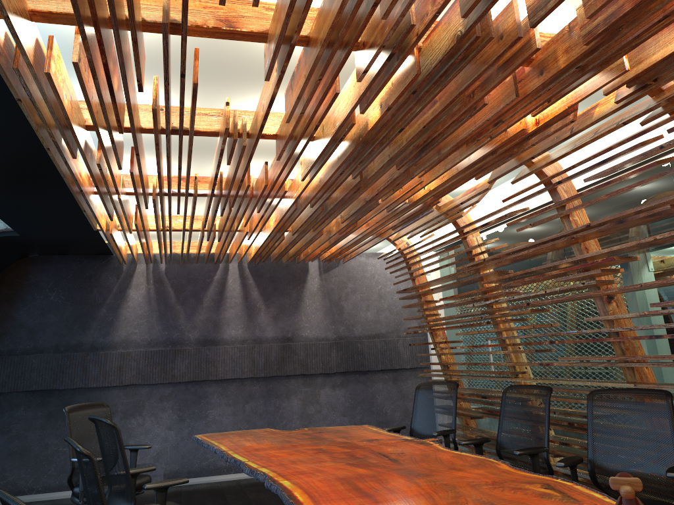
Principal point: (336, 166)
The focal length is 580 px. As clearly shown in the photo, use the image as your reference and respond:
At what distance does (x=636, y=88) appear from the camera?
10.8ft

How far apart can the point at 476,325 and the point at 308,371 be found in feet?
11.1

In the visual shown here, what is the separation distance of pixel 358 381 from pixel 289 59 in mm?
6980

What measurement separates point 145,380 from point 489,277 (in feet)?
16.4

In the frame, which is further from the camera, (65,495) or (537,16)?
(65,495)

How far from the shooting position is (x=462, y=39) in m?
2.69

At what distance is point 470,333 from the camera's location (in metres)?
6.15

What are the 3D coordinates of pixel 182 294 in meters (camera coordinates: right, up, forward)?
(-2.24, -1.87, 8.39)

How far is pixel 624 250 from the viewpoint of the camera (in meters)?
4.03

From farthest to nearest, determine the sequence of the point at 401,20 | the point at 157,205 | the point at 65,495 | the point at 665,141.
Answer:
the point at 65,495 > the point at 157,205 > the point at 665,141 > the point at 401,20

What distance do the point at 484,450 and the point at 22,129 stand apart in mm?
5757

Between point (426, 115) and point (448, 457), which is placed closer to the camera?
point (426, 115)

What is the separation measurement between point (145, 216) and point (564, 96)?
4.32 metres

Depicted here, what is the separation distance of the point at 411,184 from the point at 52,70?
10.3 ft

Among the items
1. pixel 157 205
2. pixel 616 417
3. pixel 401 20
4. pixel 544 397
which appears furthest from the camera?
pixel 157 205

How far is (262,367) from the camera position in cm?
834

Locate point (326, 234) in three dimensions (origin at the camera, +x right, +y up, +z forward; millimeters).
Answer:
(-136, -855, 7206)

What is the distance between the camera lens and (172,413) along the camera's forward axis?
7866 millimetres

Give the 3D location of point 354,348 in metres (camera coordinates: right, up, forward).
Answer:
(0.26, -2.77, 8.76)

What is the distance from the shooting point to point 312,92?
3142 millimetres

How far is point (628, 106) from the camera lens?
525 cm

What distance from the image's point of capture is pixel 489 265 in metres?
5.58

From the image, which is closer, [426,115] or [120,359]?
[426,115]
